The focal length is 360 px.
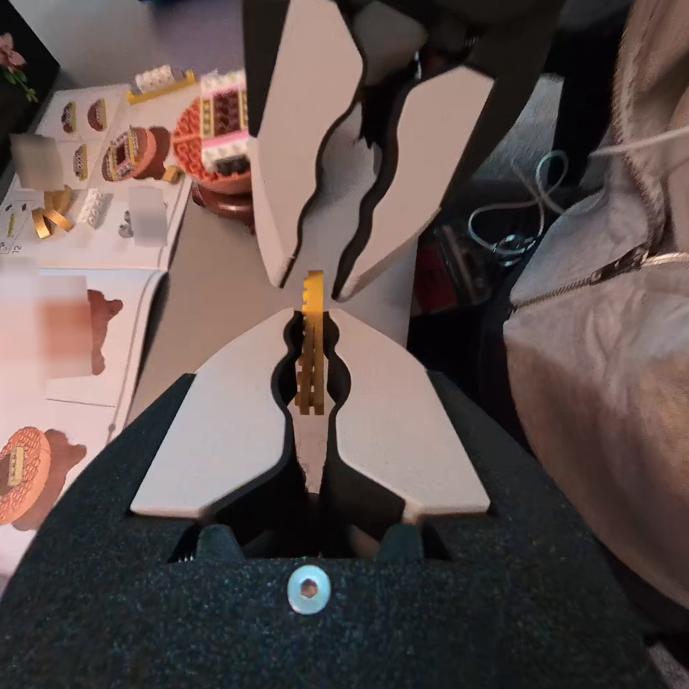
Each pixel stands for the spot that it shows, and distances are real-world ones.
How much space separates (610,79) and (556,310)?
0.26 metres

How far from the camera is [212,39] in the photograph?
32.2 centimetres

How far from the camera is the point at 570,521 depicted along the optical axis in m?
0.07

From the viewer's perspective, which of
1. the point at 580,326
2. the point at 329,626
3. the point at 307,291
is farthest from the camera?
the point at 580,326

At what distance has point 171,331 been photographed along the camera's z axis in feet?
0.76

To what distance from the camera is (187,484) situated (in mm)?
66

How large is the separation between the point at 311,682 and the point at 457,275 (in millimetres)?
312

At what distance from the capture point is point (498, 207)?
0.33 meters

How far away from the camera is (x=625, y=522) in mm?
194

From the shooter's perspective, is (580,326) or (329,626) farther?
(580,326)

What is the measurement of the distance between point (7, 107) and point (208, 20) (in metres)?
0.20

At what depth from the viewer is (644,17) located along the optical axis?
16.1 cm

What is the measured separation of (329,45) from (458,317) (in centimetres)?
25.3

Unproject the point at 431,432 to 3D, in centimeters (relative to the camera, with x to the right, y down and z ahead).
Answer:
(1.8, 1.9, 8.0)

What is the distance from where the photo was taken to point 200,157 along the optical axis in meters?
0.20

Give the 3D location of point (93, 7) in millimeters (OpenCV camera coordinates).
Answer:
(-275, -367, 362)

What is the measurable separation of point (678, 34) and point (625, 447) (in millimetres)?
166

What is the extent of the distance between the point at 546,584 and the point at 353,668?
3.1 cm

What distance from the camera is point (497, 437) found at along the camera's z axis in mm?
80

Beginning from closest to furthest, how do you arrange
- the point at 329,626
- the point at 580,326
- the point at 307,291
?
the point at 329,626, the point at 307,291, the point at 580,326

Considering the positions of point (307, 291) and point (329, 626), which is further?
point (307, 291)

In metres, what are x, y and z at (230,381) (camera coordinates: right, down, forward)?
(-0.030, 0.009, 0.090)
